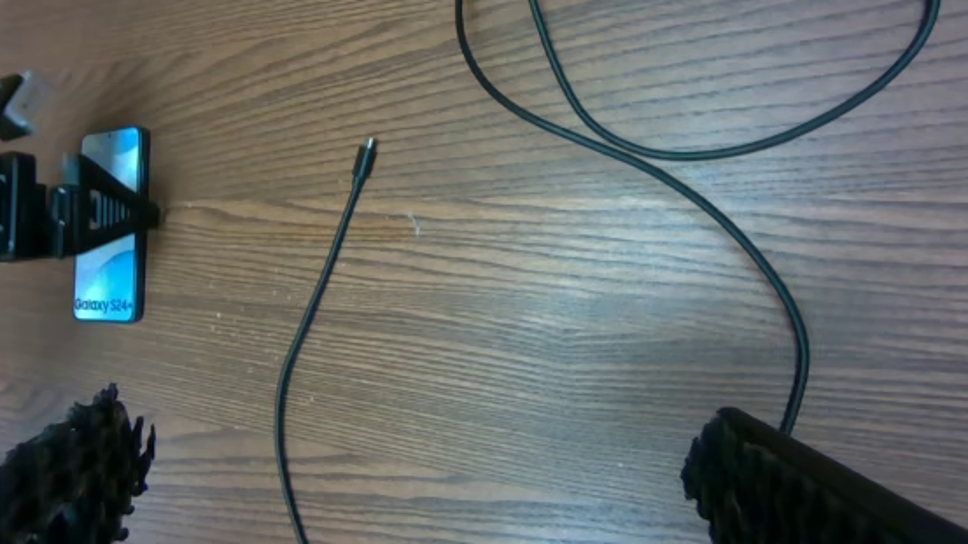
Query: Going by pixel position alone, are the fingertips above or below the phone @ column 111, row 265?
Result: The fingertips appear below the phone @ column 111, row 265 in the camera image.
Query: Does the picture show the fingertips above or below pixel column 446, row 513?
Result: The fingertips appear above pixel column 446, row 513 in the picture.
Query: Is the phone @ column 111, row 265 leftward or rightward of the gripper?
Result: Left!
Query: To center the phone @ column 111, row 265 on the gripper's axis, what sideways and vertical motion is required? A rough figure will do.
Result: Move the gripper 0.26 metres to the left and 0.14 metres down.
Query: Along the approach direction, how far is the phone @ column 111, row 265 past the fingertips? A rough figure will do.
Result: The phone @ column 111, row 265 is 0.32 metres ahead.
